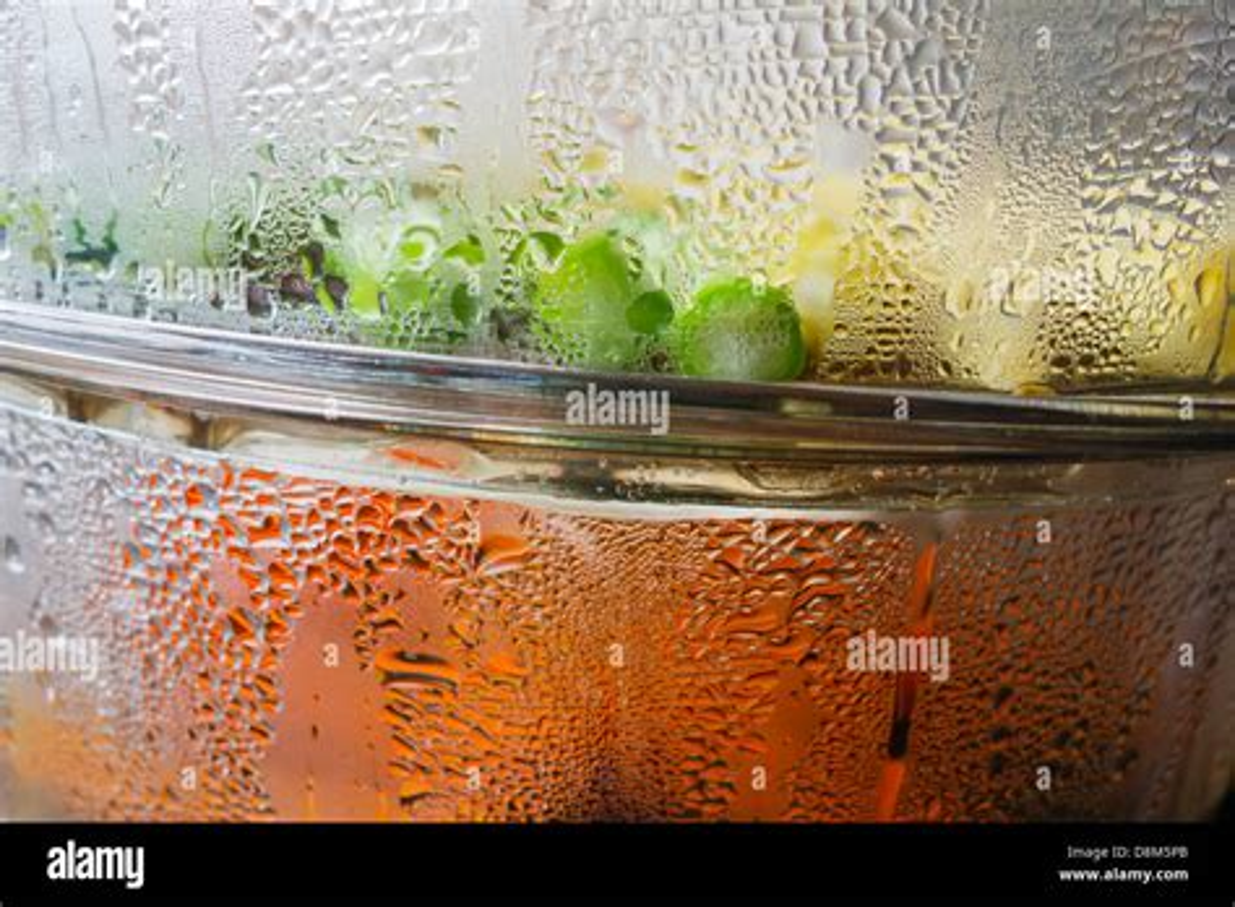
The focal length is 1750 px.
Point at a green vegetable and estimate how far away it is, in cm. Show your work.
Position in the image: (590, 306)
Endpoints: (582, 241), (597, 366)
Apparent span = sqrt((597 - 582)**2 + (366 - 241)**2) = 126 px
Real span ~ 2.5 cm
Distance = focal length * real span / apparent span = 1750 * 2.5 / 126 = 34.7 cm
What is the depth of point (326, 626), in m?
0.36
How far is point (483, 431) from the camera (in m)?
0.34
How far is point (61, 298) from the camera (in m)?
0.38
